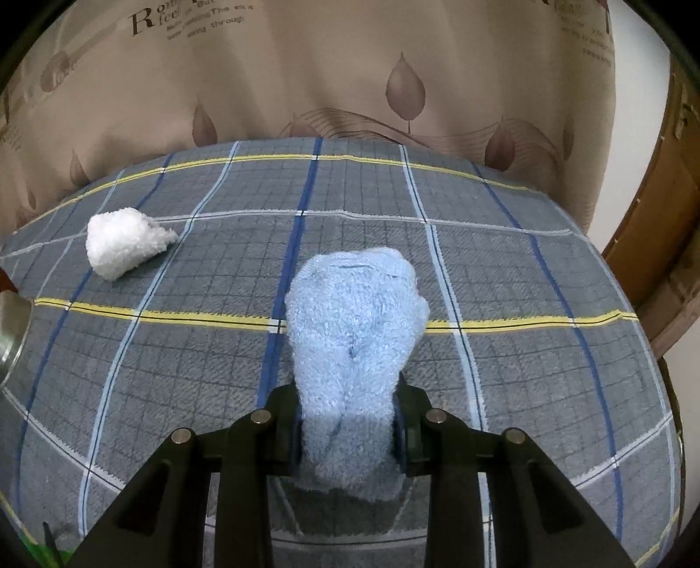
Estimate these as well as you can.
Order the surface at (220,332) and the surface at (295,104) by distance to the camera: which is closest?

The surface at (220,332), it seems.

Less than 700 mm from the camera: is that where the surface at (557,177) is? True or false?

True

Give the depth of the surface at (456,313) relative to the camera.

155 mm or so.

